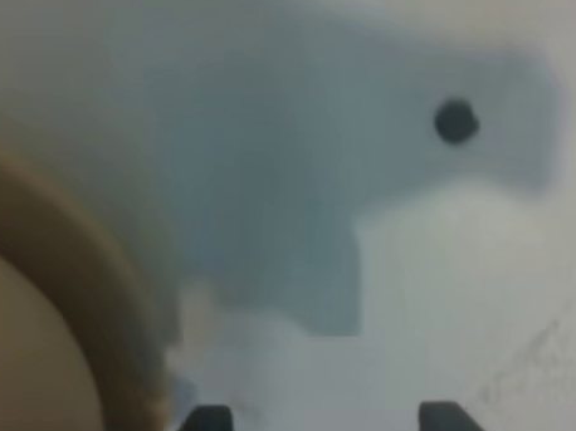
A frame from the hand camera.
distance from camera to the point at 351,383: 6.4 inches
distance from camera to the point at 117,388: 6.2 inches
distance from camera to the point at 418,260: 6.0 inches
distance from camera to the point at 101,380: 6.2 inches
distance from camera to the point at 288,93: 5.5 inches
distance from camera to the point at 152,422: 6.4 inches
